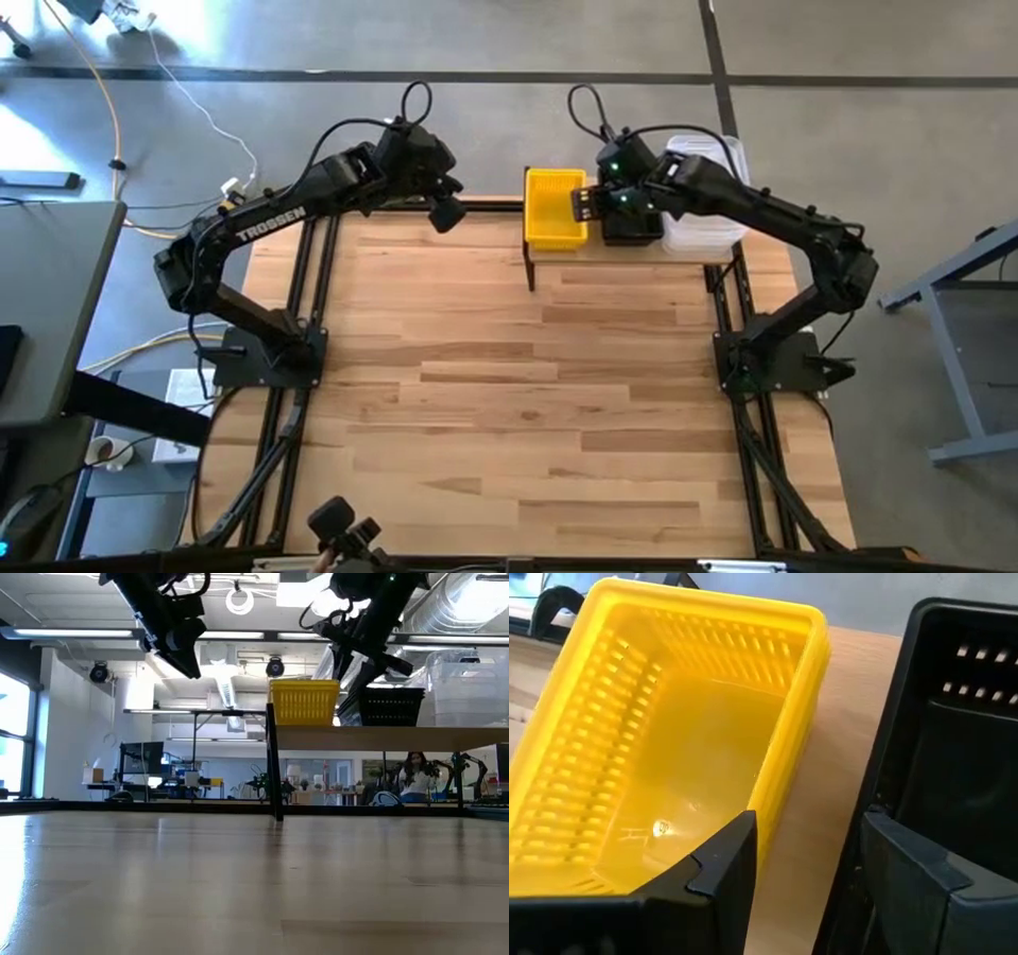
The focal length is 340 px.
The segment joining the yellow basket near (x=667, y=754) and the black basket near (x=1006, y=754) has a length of 0.18m.
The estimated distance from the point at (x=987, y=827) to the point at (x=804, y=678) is 0.11m.
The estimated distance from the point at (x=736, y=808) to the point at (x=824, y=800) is 0.05m.
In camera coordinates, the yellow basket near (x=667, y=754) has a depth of 0.20m.
